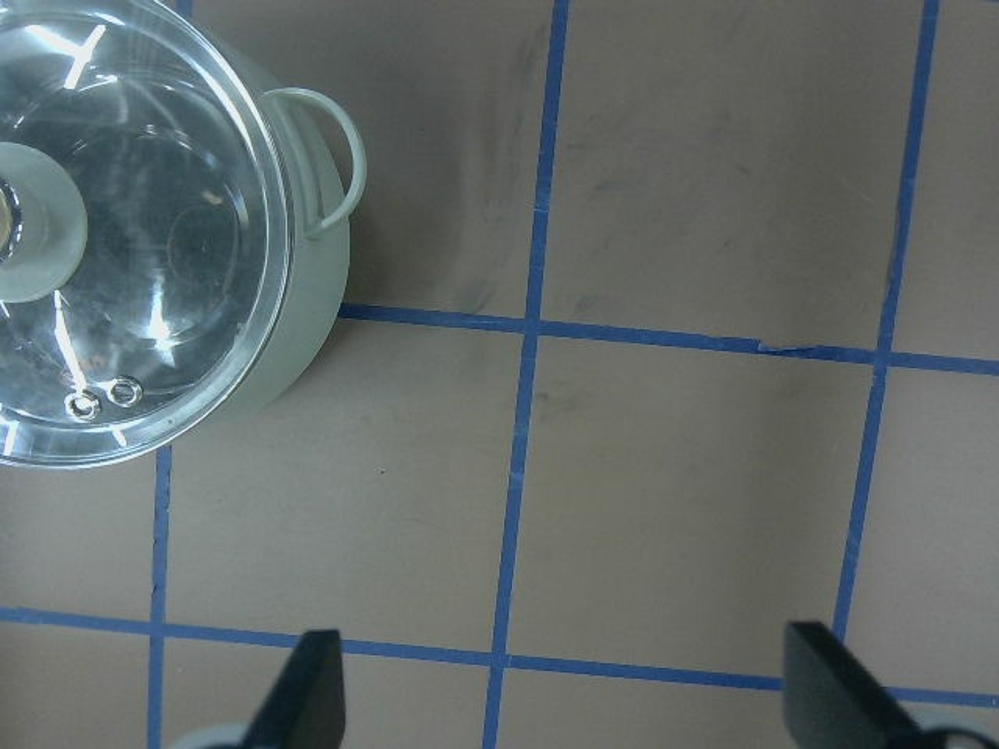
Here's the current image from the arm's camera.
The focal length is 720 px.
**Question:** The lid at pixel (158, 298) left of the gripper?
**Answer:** yes

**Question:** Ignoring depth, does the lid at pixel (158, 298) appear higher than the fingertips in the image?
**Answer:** Yes.

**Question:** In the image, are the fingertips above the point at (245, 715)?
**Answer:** Yes.

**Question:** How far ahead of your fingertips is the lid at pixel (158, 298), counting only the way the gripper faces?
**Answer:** 10.0 in ahead.

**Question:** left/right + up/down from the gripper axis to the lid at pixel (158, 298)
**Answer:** It's 8.1 in left and 3.1 in up.

